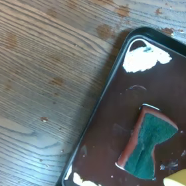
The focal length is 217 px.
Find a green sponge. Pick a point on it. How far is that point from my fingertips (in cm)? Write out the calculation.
Where the fingertips would meet: at (99, 164), depth: about 9.5 cm
Green sponge: at (147, 143), depth: about 29.5 cm
Forward = object depth - fingertip depth = 29.5 - 9.5 = 20.0 cm
Right of the fingertips: about 6.4 cm
Down from the fingertips: about 4.3 cm
Distance = sqrt(forward^2 + right^2 + down^2) = sqrt(20.0^2 + 6.4^2 + 4.3^2) = 21.4 cm
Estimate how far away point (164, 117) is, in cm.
30.0
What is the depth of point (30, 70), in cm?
30.5
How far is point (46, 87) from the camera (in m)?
0.309
